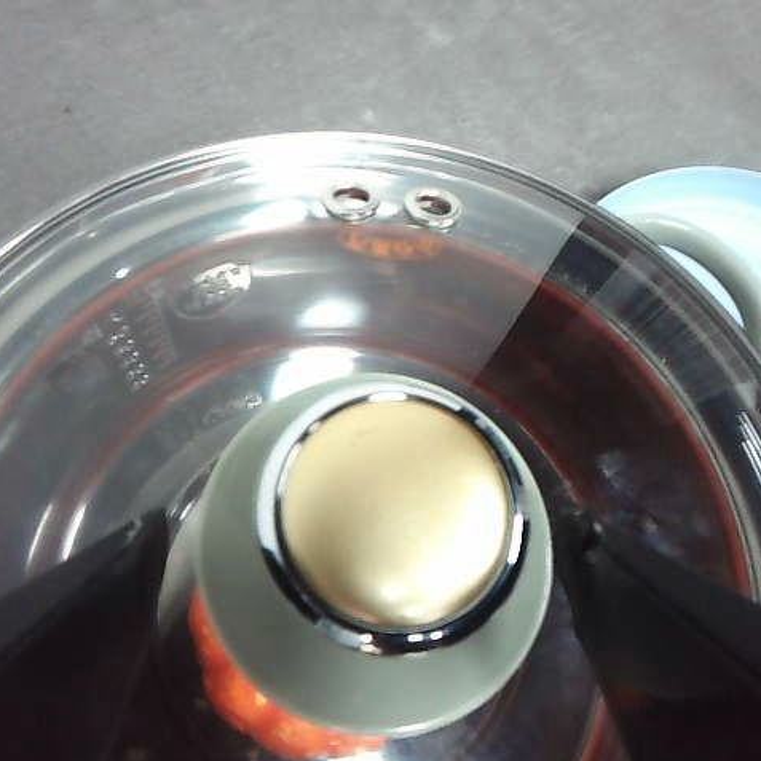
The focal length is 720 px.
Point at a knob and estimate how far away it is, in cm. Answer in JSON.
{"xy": [393, 551], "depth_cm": 11.5}
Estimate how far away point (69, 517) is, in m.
0.209
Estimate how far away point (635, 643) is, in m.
0.103
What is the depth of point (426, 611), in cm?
11.2
